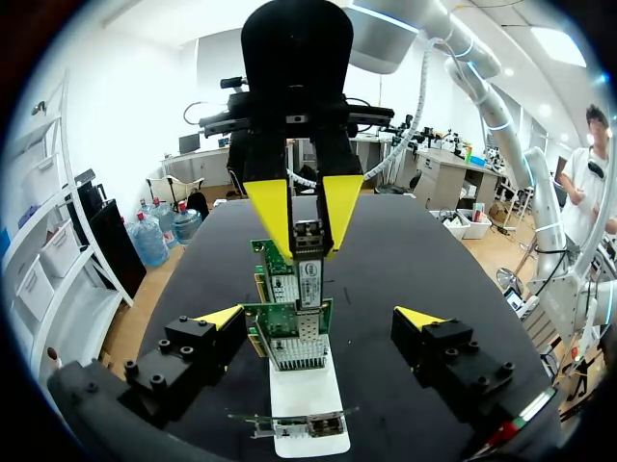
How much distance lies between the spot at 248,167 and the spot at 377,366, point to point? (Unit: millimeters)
263 millimeters
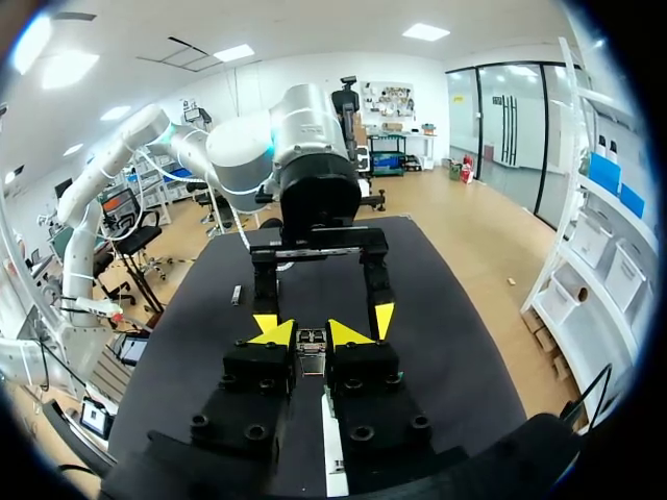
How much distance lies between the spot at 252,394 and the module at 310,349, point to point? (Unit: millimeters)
48 millimeters
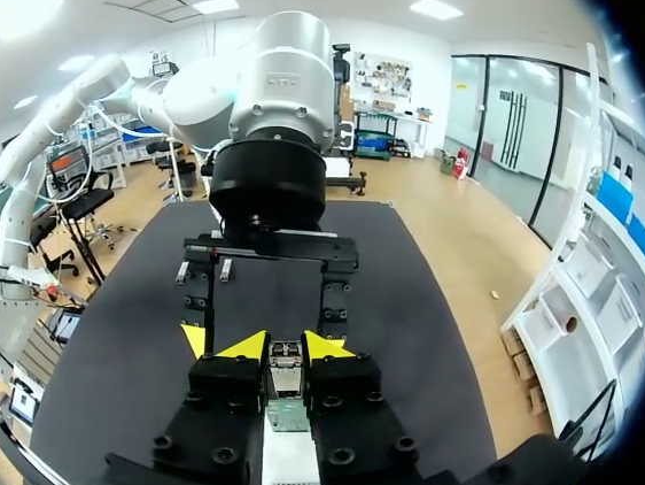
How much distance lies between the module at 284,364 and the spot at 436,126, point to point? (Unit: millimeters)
4970 millimeters
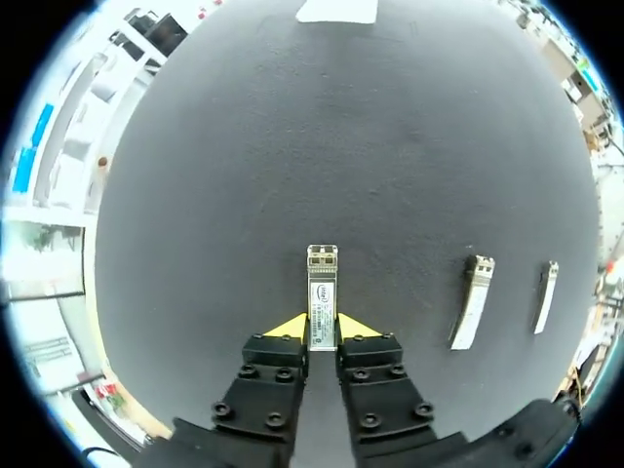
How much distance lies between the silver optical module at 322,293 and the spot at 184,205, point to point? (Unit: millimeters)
110 millimeters
